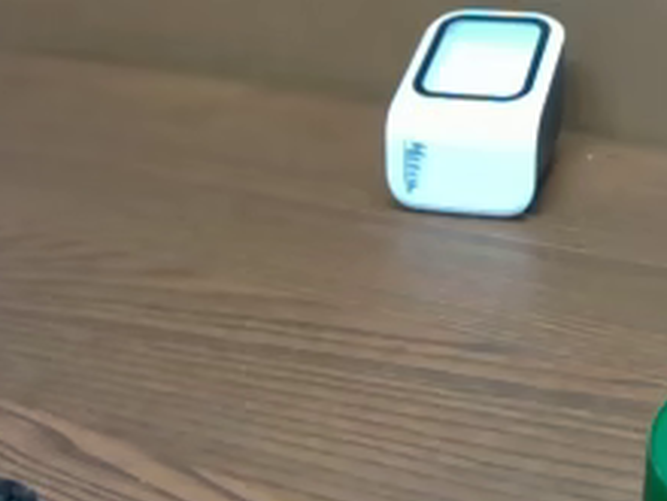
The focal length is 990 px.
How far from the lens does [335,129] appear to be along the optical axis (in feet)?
2.334

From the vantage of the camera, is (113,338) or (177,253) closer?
(113,338)

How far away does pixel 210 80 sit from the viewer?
0.829 m

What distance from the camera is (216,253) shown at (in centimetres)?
56.1

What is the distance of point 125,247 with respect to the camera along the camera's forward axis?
581 mm

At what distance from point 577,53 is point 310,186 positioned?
0.197 metres

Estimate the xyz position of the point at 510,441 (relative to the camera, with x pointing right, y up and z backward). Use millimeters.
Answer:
(71, -76, -391)

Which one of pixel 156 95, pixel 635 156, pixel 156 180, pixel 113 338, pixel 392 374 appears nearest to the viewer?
pixel 392 374

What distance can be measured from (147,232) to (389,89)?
23.6 cm

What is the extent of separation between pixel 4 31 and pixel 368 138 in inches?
18.17

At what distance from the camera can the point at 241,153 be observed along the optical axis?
0.688m

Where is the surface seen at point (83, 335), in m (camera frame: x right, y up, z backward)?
(-0.115, -0.039, -0.504)

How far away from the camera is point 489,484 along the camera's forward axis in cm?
37.3

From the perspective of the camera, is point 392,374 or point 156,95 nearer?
point 392,374

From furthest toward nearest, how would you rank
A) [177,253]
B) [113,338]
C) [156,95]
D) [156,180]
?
1. [156,95]
2. [156,180]
3. [177,253]
4. [113,338]

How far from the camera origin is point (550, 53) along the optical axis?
1.849 ft

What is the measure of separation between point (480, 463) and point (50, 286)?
269 millimetres

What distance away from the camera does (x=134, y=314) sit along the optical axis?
51.5cm

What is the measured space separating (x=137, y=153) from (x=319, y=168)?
0.137 meters

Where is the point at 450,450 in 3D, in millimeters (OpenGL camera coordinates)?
(47, -78, -392)

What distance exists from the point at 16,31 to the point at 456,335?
0.665 m

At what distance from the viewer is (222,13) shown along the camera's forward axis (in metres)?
0.811
